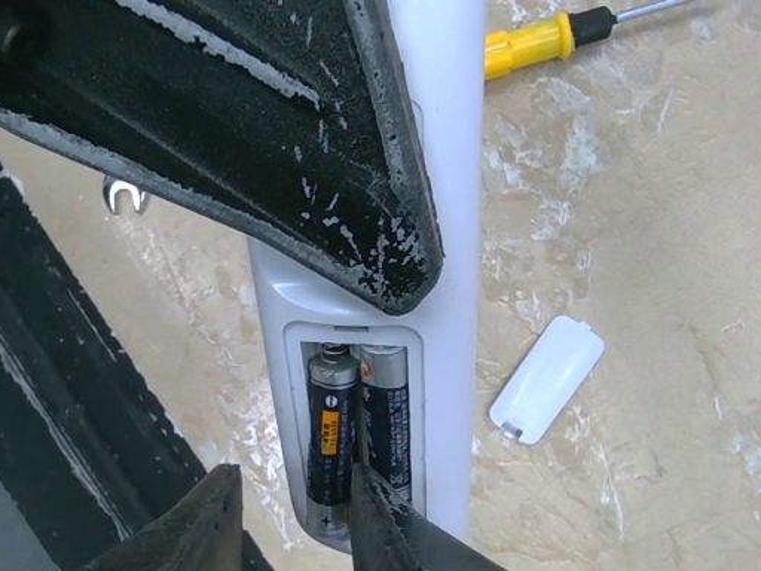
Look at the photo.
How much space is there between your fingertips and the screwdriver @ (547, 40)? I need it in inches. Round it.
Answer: 9 inches
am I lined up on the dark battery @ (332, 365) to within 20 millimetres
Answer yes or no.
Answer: no
